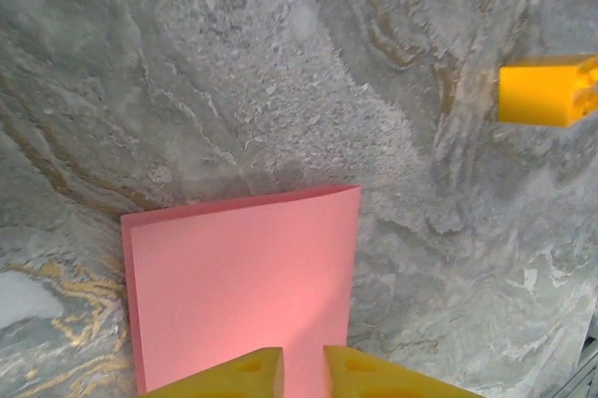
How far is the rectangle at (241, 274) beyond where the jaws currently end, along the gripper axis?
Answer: Along the tool axis, the rectangle at (241, 274) sits beyond the tool tip by 5 cm.
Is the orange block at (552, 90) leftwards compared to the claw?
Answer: No.
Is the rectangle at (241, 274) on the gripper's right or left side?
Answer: Aligning the TCP with the rectangle at (241, 274) requires a shift to the left.
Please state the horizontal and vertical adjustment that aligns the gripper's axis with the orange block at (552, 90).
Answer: To center the orange block at (552, 90) on the tool axis, the gripper moves 13 cm right and 4 cm up.
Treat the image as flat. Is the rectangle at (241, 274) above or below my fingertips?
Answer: The rectangle at (241, 274) appears above the fingertips in the image.
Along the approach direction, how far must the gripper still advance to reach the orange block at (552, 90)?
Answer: The remaining forward travel before the fingers are even with the orange block at (552, 90) is 15 cm.
